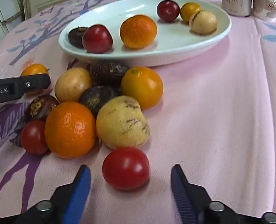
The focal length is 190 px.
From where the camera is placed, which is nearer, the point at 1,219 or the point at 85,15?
the point at 1,219

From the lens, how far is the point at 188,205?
8.0 centimetres

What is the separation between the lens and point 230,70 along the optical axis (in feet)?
0.666

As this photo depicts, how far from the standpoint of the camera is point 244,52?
22.7cm

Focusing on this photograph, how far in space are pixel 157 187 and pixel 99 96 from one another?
3.70 inches

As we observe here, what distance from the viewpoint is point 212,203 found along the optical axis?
0.246 feet

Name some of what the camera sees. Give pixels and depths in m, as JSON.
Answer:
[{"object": "pink patterned cloth", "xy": [272, 110], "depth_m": 0.154}, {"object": "red tomato", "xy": [126, 168], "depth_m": 0.120}, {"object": "white oval plate", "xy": [162, 54], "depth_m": 0.180}]

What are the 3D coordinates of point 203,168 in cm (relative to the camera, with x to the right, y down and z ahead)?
(4.8, 4.1, 13.1)

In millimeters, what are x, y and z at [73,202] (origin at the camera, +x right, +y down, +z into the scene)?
(-30, 42, 80)

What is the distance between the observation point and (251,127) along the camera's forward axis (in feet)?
0.481

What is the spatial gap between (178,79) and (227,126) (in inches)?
3.06

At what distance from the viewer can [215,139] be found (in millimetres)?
147

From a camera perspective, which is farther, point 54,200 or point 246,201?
point 246,201

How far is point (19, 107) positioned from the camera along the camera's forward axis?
218 millimetres

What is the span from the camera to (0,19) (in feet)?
3.506

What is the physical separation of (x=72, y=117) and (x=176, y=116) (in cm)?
8.8

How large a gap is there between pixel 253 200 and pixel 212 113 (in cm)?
8.6

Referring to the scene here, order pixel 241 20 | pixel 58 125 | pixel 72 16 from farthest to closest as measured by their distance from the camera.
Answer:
pixel 72 16 → pixel 241 20 → pixel 58 125
